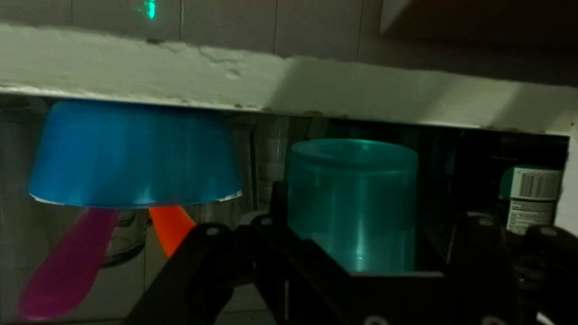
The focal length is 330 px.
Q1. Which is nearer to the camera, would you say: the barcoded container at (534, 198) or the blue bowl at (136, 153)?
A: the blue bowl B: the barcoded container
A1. A

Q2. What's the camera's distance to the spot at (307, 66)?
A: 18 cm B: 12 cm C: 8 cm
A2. B

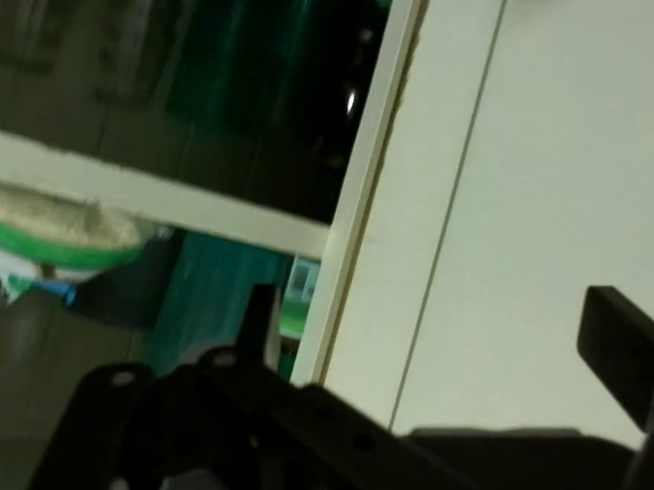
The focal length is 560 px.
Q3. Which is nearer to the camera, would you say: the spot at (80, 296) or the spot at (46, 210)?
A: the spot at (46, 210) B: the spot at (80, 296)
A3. A

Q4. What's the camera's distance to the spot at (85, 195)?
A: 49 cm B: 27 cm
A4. B

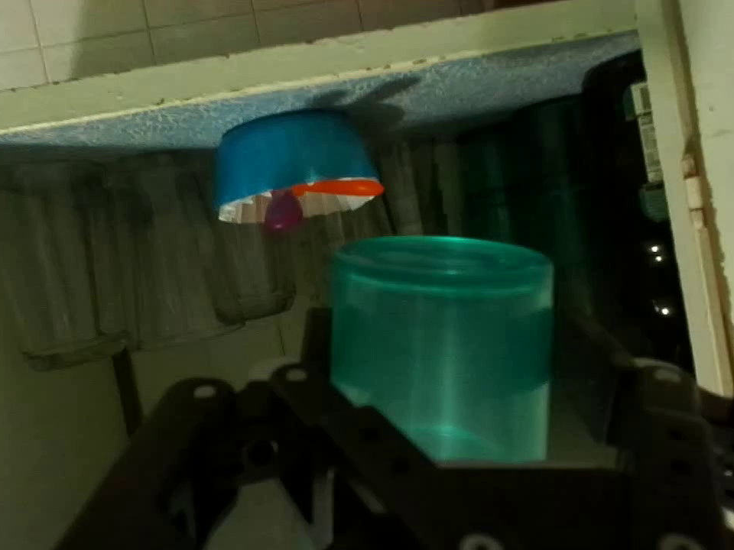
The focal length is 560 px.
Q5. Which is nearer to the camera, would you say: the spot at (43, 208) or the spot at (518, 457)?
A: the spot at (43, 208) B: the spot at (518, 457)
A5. B

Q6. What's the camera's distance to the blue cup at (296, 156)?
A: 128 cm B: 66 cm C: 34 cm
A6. C

